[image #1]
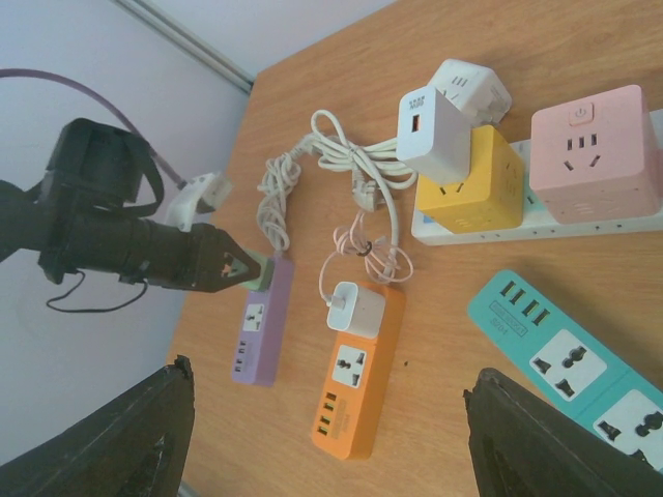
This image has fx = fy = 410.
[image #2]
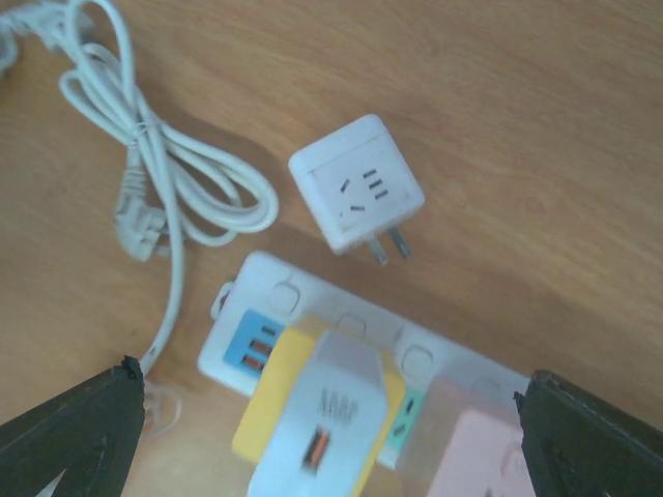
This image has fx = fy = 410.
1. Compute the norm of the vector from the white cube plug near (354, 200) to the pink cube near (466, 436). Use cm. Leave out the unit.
12.0
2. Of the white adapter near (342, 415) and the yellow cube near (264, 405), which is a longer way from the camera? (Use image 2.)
yellow cube
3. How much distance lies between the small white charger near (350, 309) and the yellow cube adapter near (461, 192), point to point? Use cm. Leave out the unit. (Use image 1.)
13.1
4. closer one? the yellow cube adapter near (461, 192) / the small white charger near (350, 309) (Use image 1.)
yellow cube adapter
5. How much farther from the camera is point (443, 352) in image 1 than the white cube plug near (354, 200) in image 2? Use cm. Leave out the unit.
14.0
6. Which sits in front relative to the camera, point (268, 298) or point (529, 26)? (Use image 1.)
point (529, 26)
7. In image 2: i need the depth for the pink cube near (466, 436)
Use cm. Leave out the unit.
16.8
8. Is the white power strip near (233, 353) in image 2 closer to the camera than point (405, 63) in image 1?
Yes
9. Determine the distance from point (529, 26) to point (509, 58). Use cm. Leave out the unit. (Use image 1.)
3.6
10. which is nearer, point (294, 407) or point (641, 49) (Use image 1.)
point (641, 49)
